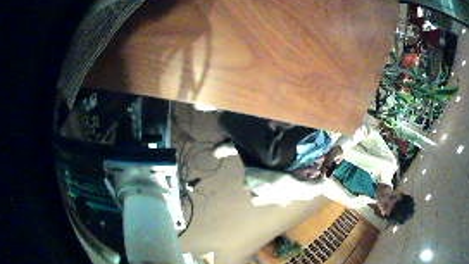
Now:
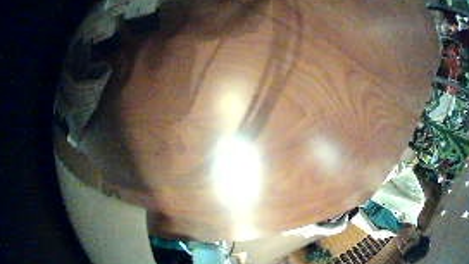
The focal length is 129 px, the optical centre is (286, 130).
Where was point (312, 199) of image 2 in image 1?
[322, 47]
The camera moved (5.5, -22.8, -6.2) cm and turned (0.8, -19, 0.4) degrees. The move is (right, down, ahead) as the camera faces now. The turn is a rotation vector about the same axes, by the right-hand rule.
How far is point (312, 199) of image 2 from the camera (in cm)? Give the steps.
Match in image 1: (322, 47)
Lens distortion: too large to triangulate
Depth by eye ≈ 19.7 cm
